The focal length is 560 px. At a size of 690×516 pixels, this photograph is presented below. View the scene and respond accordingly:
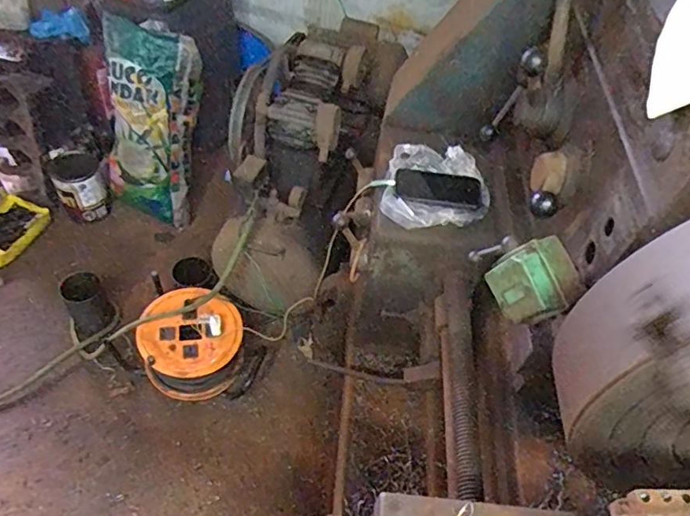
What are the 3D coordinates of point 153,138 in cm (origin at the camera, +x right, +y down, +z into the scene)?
(-58.2, -35.9, 171.7)

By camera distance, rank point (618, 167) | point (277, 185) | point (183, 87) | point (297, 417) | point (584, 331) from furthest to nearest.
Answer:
point (183, 87)
point (297, 417)
point (277, 185)
point (618, 167)
point (584, 331)

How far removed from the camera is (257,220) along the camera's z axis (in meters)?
1.375

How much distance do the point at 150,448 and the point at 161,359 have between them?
0.817 ft

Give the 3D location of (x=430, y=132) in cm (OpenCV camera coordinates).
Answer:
(17.5, -25.6, 118.1)

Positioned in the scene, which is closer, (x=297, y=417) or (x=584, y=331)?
(x=584, y=331)

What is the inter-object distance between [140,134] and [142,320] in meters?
0.597

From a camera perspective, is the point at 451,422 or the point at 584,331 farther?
the point at 451,422

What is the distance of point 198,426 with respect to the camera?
58.04 inches

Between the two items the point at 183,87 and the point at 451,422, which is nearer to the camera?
the point at 451,422

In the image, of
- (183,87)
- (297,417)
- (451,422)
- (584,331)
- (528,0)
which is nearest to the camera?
(584,331)

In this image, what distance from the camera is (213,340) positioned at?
144.3 cm

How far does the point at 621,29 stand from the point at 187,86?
1282mm

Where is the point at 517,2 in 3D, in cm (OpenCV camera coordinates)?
(30.1, -44.5, 102.7)

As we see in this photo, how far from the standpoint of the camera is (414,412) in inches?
45.58

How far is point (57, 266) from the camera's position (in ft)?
5.573

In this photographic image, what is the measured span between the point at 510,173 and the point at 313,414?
830 mm

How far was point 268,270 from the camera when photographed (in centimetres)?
147.0

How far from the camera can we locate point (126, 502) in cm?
134.5

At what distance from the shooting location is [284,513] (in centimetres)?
133.2

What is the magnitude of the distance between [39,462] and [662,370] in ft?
4.748

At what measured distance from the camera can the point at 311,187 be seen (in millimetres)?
1403

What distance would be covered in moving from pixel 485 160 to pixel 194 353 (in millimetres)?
849
